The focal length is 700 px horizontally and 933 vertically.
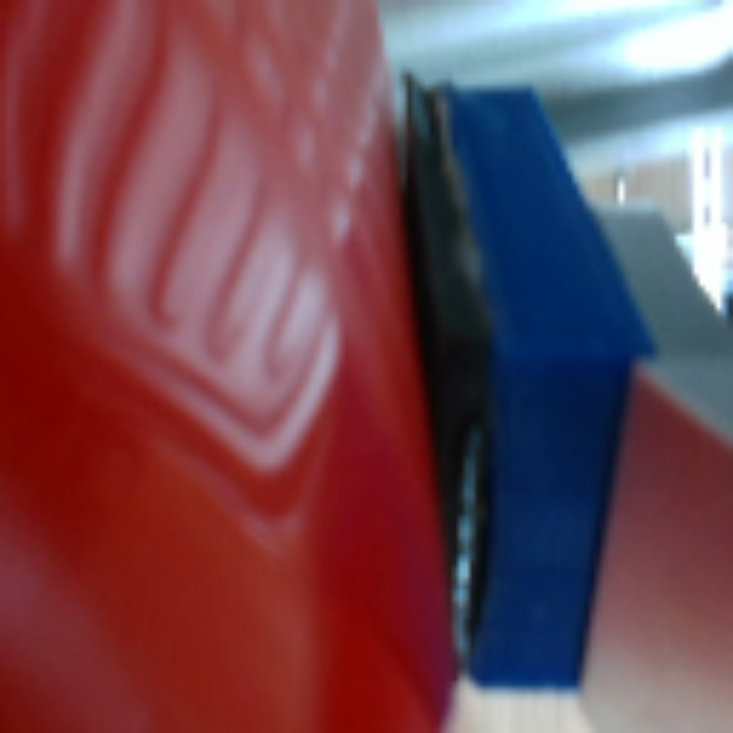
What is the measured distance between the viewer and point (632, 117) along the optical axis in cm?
27.8

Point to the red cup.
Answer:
[174, 375]

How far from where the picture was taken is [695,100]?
274 mm

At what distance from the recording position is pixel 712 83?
27.3 cm

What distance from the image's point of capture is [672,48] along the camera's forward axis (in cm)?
26.2

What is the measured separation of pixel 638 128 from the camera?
0.28 meters

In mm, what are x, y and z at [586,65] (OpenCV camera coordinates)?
(82, -84, 268)

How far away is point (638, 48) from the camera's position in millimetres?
263

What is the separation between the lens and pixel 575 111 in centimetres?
28.1

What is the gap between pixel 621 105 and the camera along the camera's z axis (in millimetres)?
278
